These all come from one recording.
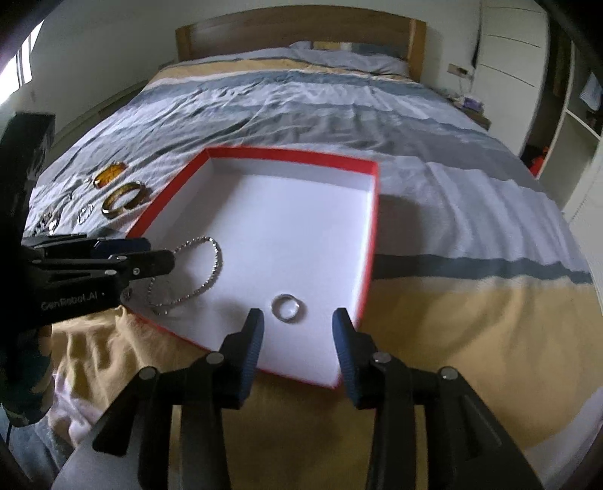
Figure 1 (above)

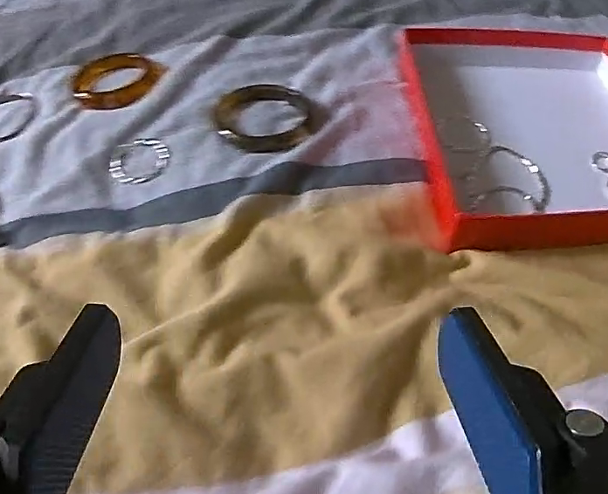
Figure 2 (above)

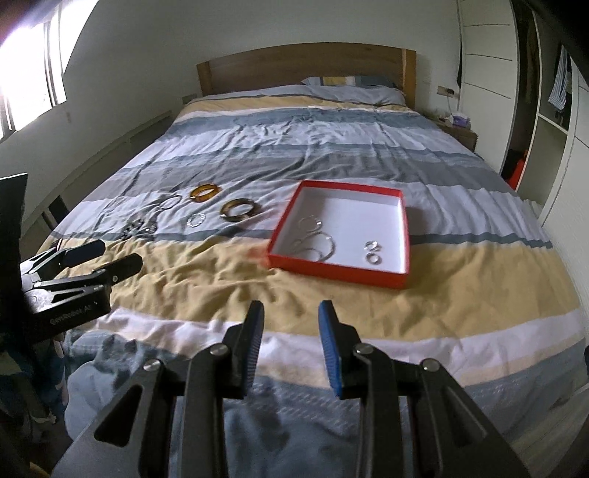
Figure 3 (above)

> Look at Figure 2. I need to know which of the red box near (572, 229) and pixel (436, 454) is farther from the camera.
Looks like the red box near (572, 229).
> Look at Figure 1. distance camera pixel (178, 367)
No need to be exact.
It's about 14 centimetres away.
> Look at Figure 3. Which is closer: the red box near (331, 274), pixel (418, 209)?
Should be the red box near (331, 274).
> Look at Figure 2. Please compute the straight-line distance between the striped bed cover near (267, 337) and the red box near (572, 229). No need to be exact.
About 20 centimetres.
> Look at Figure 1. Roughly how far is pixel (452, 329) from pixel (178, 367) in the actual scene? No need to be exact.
Roughly 21 centimetres in a straight line.
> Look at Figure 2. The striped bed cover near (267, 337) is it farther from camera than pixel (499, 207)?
No.
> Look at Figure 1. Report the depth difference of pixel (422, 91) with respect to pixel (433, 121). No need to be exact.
28 centimetres.
